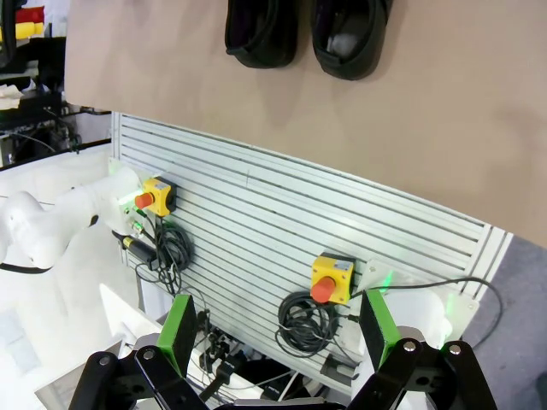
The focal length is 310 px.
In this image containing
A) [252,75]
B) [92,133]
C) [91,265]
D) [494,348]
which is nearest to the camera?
[252,75]

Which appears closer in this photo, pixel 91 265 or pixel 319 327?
pixel 319 327

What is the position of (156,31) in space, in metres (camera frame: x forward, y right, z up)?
(0.486, -0.217, 0.339)

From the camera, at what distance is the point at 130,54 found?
53.7 centimetres

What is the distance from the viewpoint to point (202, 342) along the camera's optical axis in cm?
87.2

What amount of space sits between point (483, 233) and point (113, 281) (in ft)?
6.615

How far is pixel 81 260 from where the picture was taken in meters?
1.555

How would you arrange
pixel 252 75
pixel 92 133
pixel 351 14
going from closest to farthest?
pixel 351 14
pixel 252 75
pixel 92 133

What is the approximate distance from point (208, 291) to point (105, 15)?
78.2 cm

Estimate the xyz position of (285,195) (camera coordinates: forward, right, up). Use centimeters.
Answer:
(62.9, 2.6, 3.4)

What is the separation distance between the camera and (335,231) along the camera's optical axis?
0.598 meters

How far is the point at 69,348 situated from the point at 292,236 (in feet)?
6.644

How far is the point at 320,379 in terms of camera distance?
2.403 feet

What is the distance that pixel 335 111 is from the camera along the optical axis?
386 mm

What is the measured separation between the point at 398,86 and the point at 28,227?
2.502 ft

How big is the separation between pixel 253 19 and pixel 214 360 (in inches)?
33.44

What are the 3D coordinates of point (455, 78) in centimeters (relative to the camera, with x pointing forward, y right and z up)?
(29.5, 21.3, 15.6)

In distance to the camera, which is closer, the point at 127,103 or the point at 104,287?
the point at 127,103

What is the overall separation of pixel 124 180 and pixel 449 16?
0.844 metres

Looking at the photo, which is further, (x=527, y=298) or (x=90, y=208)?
(x=527, y=298)

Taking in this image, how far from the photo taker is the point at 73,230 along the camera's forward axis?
678 mm

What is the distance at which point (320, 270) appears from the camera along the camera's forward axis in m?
0.576

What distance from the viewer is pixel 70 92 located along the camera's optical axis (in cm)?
70.6
